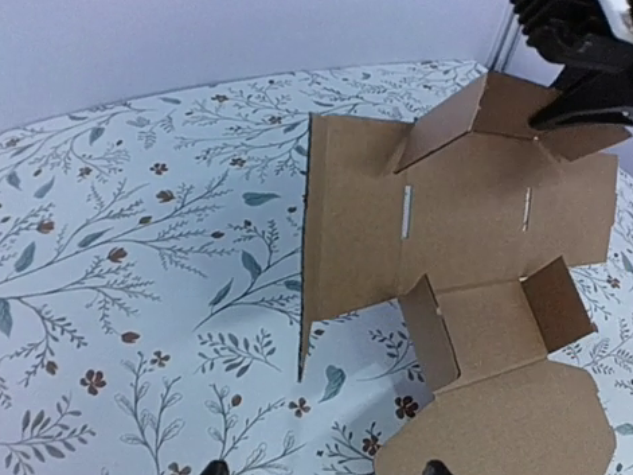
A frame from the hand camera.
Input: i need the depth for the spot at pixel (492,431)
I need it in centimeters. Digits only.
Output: 25.9
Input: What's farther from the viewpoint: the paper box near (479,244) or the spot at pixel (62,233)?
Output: spot at pixel (62,233)
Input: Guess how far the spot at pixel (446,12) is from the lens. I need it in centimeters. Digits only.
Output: 64.9
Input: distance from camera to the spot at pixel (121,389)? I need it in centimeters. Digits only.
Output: 25.3
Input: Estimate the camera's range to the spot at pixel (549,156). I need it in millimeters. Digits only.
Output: 280
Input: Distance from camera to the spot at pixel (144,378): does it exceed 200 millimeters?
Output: yes
